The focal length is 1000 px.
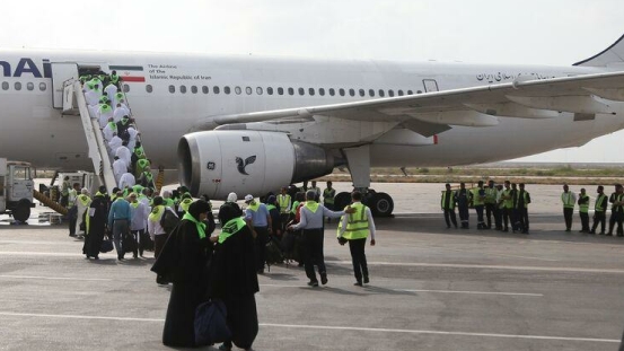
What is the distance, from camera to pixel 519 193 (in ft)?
84.1

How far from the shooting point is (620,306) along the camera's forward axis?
12.2 m

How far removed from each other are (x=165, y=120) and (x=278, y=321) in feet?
54.7

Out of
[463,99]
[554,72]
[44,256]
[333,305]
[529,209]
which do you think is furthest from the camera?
[529,209]

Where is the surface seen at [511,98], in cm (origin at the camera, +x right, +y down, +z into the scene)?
(462, -178, 2349)

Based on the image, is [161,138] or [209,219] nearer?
[209,219]

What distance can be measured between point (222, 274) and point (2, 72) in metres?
17.9

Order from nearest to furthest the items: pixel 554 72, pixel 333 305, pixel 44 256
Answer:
pixel 333 305, pixel 44 256, pixel 554 72

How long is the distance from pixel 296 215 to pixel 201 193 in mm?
6261

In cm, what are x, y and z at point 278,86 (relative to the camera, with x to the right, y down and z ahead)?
(-96, -252, 2824)

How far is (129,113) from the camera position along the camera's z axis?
25045 mm

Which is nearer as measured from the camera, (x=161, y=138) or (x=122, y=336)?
(x=122, y=336)

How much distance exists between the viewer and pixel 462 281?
14.5 meters

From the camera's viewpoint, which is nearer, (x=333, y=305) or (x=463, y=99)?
(x=333, y=305)

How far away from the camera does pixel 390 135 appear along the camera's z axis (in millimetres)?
27278

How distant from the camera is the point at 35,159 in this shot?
26.4 m

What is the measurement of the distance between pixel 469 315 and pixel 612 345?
1.97 m

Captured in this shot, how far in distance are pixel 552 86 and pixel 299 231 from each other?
31.5 ft

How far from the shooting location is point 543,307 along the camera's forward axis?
11989mm

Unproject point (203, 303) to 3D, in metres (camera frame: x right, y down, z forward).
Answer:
(-1.00, 1.17, 9.20)

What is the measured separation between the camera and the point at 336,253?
18.8 metres

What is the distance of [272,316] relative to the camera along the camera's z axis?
1098cm

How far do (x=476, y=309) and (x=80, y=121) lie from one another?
1668cm
